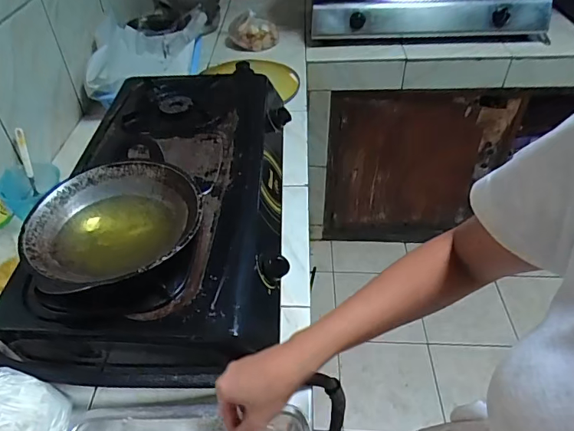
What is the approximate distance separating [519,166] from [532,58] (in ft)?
4.260

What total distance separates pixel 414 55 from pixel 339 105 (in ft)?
0.848

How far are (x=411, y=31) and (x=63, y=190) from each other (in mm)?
1154

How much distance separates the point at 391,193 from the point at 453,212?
255 mm

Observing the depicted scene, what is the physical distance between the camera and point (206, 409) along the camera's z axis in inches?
21.35

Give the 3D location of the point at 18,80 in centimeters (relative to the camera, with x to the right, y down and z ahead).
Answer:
(-53.4, -26.9, 84.3)

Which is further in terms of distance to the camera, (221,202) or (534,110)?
(534,110)

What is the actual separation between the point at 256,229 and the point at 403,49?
3.015ft

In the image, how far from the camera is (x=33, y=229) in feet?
1.900

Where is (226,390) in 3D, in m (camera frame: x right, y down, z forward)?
(-0.059, 0.171, 0.429)

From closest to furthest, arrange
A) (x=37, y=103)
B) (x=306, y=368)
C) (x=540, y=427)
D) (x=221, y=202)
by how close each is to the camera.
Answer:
(x=540, y=427) → (x=306, y=368) → (x=221, y=202) → (x=37, y=103)

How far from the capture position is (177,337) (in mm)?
530

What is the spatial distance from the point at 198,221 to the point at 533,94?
4.191 feet

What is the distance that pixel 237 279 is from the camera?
2.011 feet

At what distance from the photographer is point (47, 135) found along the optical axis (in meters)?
0.923

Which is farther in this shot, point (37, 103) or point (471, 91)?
point (471, 91)

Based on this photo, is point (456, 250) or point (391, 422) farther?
point (391, 422)

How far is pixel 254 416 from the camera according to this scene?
1.384 ft

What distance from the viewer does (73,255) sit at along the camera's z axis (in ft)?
1.880

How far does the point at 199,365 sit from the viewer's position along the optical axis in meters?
0.590

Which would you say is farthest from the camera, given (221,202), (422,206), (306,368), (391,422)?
(422,206)

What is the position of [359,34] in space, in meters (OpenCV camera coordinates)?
(0.220, -0.556, 1.383)

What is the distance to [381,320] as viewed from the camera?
432 mm
